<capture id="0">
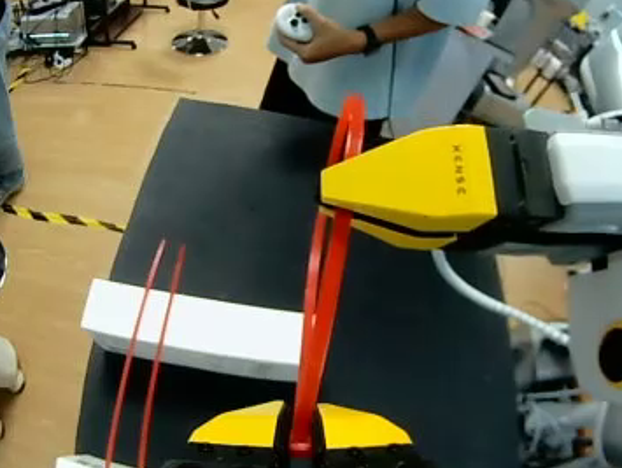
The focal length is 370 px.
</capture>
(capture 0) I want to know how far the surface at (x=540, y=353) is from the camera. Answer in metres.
~1.100 m.

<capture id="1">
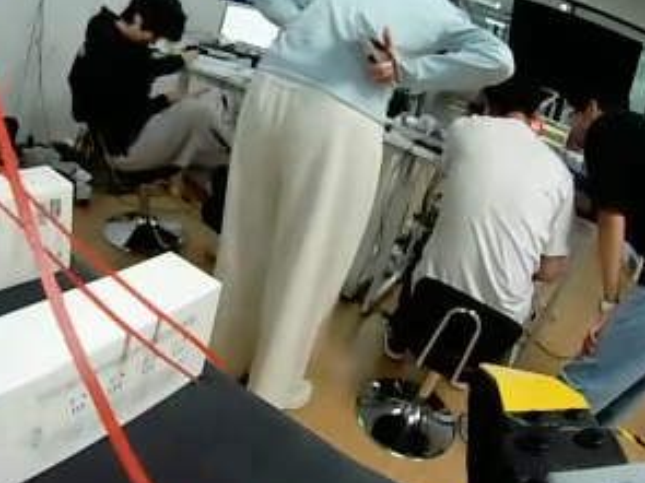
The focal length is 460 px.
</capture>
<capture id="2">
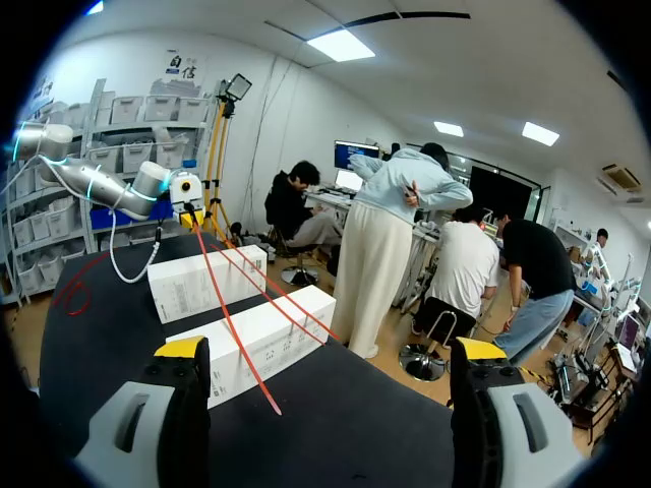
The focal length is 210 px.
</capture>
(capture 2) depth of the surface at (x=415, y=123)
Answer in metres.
~3.949 m.

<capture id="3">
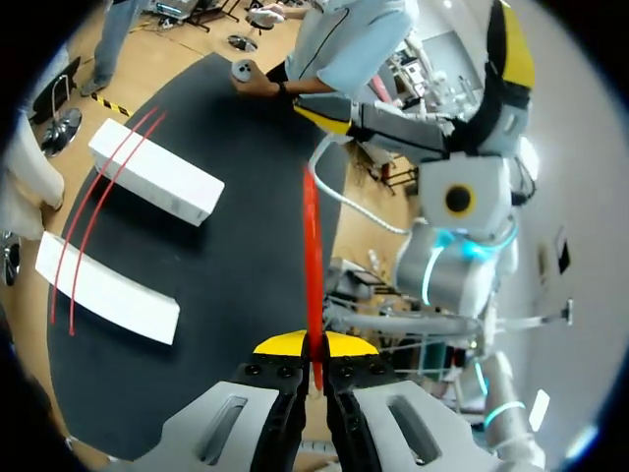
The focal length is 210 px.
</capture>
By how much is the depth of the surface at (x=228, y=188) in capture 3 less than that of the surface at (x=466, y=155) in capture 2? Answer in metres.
3.882 m.

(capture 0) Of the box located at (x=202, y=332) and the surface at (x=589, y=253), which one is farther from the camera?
The box located at (x=202, y=332).

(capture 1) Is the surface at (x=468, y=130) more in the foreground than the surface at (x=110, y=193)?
Yes.

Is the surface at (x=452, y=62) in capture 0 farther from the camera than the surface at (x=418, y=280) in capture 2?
No.

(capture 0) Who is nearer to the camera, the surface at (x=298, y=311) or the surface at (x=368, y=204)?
The surface at (x=368, y=204).

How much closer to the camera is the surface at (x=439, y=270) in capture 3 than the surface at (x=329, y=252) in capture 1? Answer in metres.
0.660 m.

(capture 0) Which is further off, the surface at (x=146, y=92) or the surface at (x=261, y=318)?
The surface at (x=146, y=92).

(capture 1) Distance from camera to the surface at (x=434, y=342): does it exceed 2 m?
No.

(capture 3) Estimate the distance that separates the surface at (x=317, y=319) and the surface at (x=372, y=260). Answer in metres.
~2.270 m.

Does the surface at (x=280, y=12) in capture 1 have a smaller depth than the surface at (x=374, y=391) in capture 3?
No.

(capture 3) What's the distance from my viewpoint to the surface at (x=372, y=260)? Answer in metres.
~2.280 m.

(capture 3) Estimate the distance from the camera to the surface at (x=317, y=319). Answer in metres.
~0.096 m.

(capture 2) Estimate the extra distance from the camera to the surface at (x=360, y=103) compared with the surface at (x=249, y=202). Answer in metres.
~0.806 m.

